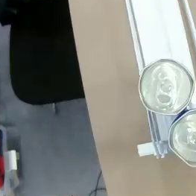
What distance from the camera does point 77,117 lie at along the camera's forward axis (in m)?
1.384

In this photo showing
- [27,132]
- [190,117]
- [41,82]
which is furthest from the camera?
[27,132]

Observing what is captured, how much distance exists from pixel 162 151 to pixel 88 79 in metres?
0.154

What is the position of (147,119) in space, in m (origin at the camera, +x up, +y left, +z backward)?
(-0.031, -0.072, -0.384)

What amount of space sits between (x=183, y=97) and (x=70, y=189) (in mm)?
1287

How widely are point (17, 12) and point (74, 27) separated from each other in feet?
2.363

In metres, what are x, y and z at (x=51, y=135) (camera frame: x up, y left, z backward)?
(-0.196, 0.255, -1.433)

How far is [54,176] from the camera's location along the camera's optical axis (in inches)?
56.28

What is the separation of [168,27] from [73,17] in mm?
151

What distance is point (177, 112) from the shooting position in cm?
23.6

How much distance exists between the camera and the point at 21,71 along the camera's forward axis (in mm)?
1021

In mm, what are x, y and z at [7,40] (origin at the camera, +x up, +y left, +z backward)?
(340, 540, -1531)

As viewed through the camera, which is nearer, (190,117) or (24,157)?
(190,117)

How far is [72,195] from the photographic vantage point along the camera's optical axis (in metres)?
1.400

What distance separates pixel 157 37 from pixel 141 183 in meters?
0.216

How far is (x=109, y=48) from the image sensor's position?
0.400 meters

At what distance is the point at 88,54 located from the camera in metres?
0.411

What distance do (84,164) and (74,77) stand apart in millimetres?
590

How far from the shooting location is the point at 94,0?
0.407 metres

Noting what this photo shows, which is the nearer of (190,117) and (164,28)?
(190,117)

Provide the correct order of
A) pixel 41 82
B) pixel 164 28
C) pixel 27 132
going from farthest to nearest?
pixel 27 132 → pixel 41 82 → pixel 164 28

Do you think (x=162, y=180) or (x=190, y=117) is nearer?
(x=190, y=117)

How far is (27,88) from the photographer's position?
3.335 ft
